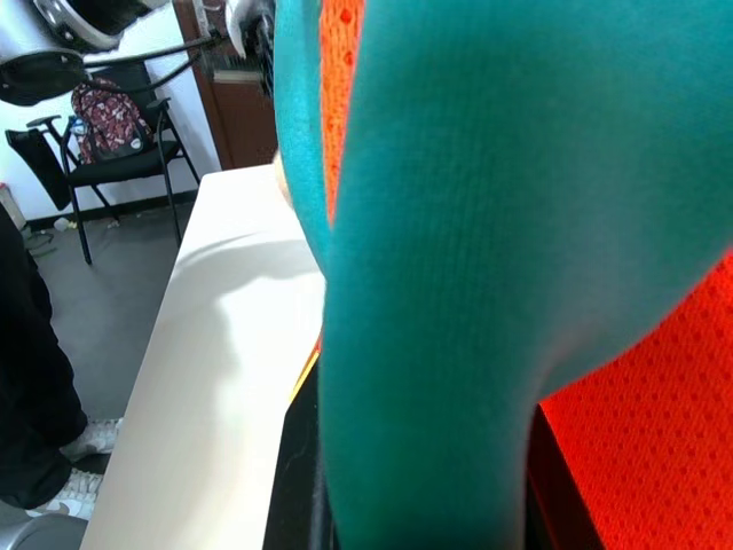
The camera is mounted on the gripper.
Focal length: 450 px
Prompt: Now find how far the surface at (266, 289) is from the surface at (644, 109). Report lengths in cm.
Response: 40.7

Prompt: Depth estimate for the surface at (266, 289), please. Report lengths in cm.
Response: 43.8

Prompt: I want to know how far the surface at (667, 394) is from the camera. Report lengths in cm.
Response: 8.4

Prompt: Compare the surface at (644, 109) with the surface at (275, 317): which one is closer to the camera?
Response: surface at (644, 109)

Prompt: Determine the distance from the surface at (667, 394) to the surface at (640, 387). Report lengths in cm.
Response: 0.5

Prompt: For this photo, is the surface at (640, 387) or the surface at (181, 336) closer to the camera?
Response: surface at (640, 387)

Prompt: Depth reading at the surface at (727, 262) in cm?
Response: 7.0

